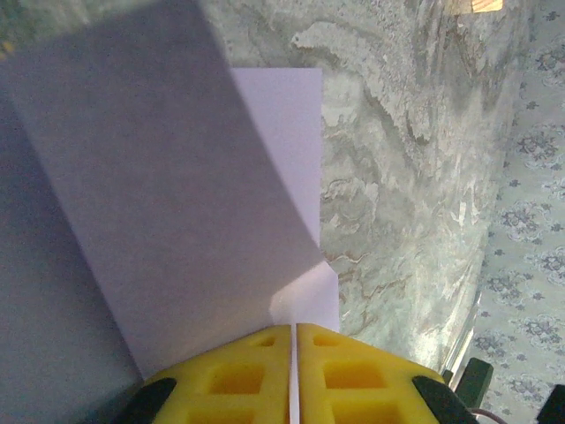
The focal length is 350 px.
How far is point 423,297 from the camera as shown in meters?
0.24

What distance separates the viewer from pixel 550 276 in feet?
1.73

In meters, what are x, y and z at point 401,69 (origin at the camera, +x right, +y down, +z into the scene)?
(0.043, -0.054, 0.130)

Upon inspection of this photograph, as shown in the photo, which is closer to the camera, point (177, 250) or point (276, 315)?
point (177, 250)

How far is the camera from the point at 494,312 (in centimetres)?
59.0

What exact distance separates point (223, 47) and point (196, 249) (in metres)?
0.04

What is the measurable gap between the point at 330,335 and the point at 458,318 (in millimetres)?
408

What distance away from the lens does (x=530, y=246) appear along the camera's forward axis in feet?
1.76

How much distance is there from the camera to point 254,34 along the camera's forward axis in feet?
0.23

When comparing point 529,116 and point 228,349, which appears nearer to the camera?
point 228,349

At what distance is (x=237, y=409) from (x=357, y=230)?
0.08 meters

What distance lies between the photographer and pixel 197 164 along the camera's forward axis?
6.5 cm

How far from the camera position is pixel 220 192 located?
7.0 centimetres

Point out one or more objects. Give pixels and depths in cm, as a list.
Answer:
- folded layers (177,177): 6.2 cm

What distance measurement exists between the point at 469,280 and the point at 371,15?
40.4 cm

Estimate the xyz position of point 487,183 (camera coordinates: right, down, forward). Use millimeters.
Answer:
(220, -32, 376)

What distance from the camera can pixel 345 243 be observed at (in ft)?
0.40

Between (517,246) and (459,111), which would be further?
(517,246)
